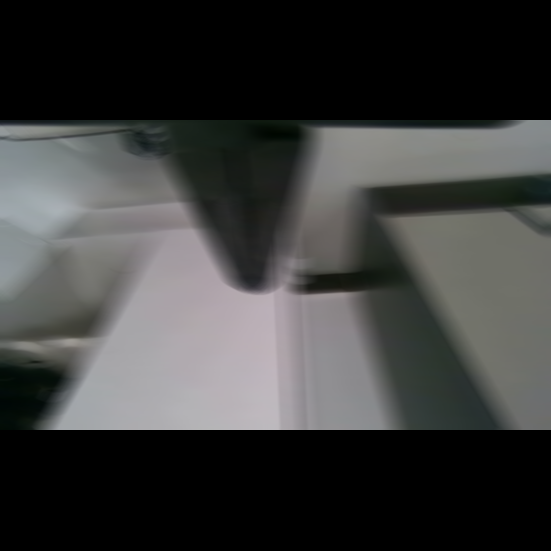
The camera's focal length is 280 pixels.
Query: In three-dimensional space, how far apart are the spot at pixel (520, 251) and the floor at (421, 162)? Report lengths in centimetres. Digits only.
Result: 27.7
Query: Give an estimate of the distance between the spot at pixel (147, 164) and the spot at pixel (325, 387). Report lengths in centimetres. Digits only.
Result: 60.9
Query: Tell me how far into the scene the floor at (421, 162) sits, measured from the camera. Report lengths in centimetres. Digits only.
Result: 60.4
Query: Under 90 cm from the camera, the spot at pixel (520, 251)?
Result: Yes.
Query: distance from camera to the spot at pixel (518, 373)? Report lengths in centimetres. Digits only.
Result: 28.9
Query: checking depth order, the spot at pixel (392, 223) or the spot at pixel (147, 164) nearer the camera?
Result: spot at pixel (392, 223)
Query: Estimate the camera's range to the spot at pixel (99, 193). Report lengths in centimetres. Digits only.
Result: 64.9
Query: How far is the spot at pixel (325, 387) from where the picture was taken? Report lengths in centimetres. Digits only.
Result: 57.4
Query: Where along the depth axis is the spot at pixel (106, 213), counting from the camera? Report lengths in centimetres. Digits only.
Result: 64.7
